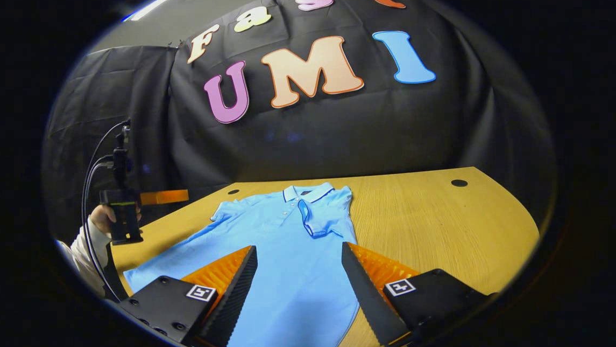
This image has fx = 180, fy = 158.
The camera's distance to the point at (300, 272) comes out to 22 centimeters.
Between the point at (316, 97) and the point at (303, 73), the distance is 13 centimeters.
Checking the point at (303, 73) against the point at (418, 88), the farther from the camera turns out to be the point at (303, 73).
